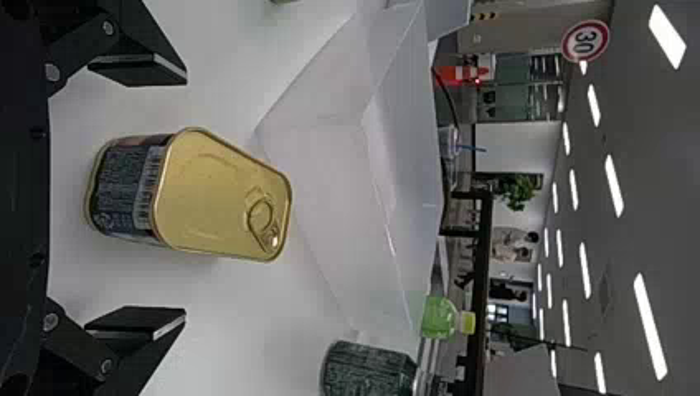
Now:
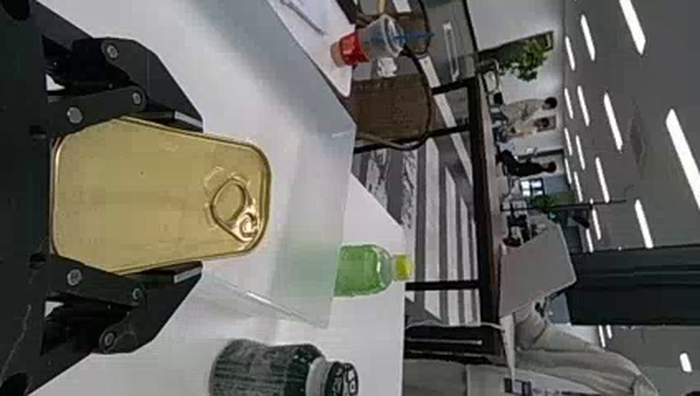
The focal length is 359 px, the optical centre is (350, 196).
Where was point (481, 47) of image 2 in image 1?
[478, 169]
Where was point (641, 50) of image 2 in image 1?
[618, 214]
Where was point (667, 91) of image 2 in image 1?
[637, 257]
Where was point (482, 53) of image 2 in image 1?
[479, 174]
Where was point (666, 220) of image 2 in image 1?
[622, 379]
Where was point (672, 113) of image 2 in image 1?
[640, 277]
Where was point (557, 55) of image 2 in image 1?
[544, 195]
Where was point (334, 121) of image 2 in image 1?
[430, 194]
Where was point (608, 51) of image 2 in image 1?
[590, 207]
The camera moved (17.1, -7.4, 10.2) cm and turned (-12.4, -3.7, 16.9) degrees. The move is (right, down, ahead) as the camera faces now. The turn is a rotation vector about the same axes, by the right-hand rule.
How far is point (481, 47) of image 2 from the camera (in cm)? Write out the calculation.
Same point in image 1: (478, 169)
Lens distortion: small
With the camera's turn undone = (478, 169) rotated by (12.4, 3.7, -16.9) degrees = (486, 44)
Parallax in x = 486 - 481 = 5 px, too small to triangulate
Depth by eye ≈ 835.8 cm
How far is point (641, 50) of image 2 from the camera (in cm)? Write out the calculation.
Same point in image 1: (618, 214)
Lens distortion: small
With the camera's turn undone = (618, 214) rotated by (12.4, 3.7, -16.9) degrees = (648, 45)
Parallax in x = 648 - 641 = 7 px, too small to triangulate
Depth by eye ≈ 436.5 cm
